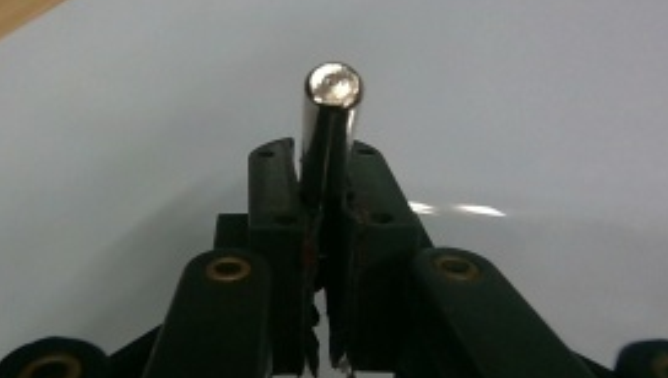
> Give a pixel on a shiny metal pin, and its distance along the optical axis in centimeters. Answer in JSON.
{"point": [330, 106], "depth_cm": 8}
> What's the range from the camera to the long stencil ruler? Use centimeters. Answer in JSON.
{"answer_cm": null}
